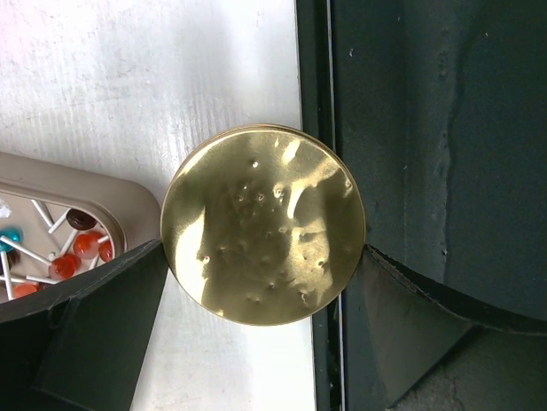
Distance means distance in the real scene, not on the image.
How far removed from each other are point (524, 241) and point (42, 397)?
24.7 cm

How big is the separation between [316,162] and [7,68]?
0.183 metres

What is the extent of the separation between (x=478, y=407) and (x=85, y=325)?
89 millimetres

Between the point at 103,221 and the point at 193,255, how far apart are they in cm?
4.3

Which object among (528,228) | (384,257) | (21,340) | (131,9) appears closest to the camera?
(21,340)

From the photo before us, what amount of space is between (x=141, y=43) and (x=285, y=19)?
0.079 metres

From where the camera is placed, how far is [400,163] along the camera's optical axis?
0.664ft

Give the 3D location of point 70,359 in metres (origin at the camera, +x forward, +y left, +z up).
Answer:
(0.080, 0.047, -0.036)

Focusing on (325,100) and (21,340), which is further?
(325,100)

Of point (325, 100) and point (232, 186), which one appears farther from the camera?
point (325, 100)

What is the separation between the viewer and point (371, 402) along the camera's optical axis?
235mm

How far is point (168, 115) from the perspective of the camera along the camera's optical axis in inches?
7.70

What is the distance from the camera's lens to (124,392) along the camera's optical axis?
0.355ft

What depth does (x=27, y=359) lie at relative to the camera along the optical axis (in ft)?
0.216

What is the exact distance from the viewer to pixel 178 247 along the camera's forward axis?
5.46 inches

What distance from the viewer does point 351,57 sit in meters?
0.191

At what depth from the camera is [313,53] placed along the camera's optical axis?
0.190 m

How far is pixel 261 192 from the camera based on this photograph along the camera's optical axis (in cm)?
13.2

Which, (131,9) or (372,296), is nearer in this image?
(372,296)

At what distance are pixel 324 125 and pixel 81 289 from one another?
0.150m

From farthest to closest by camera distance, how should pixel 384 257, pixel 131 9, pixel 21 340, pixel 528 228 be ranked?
1. pixel 528 228
2. pixel 131 9
3. pixel 384 257
4. pixel 21 340

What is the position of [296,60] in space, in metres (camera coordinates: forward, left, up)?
(0.191, -0.013, 0.079)

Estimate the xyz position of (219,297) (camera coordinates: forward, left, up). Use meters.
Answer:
(0.145, 0.023, -0.039)
